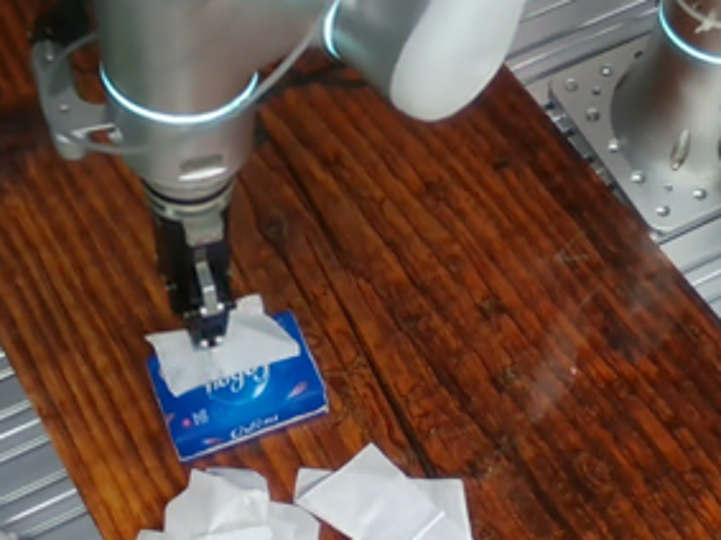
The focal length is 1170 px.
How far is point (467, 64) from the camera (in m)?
0.711
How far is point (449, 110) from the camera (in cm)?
74.2
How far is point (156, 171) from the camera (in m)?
0.792
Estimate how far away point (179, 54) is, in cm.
69.6
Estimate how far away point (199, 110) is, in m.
0.741
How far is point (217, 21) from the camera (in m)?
0.685
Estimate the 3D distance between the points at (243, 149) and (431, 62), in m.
0.172
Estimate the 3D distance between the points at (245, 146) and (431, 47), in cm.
17.7
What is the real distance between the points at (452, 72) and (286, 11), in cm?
10.7
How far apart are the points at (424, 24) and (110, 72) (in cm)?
20.2
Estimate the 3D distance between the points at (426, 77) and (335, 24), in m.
0.072
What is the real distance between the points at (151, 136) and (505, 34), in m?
0.239
